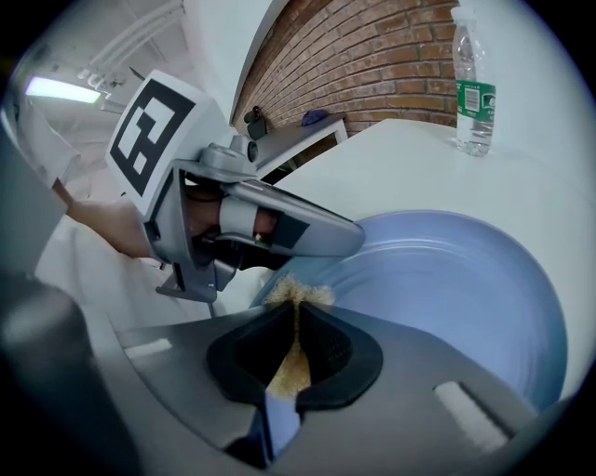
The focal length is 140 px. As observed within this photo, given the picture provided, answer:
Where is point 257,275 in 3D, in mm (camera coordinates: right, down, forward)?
(-55, 58, 179)

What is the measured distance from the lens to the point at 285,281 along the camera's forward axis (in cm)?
10.9

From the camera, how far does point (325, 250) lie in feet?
0.36

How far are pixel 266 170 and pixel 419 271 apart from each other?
69.5 centimetres

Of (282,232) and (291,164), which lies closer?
(282,232)

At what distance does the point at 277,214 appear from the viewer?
9.5 cm

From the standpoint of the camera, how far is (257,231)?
101mm

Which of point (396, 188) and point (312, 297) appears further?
point (396, 188)

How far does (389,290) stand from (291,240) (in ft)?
0.28

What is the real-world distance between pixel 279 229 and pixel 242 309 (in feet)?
0.42

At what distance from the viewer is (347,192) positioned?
0.644ft

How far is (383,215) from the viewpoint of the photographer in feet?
0.34

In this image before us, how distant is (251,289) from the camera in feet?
0.56

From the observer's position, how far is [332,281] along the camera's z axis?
0.385 ft

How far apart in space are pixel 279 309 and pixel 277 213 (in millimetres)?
62

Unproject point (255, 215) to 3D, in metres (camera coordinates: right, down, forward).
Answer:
(-0.030, -0.012, 0.095)

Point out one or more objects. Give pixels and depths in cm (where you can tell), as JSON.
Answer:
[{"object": "plate", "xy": [448, 288]}, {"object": "bottle", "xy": [473, 84]}, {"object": "yellowish sponge", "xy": [296, 296], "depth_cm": 10.0}]

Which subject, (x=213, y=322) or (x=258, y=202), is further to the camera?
(x=258, y=202)
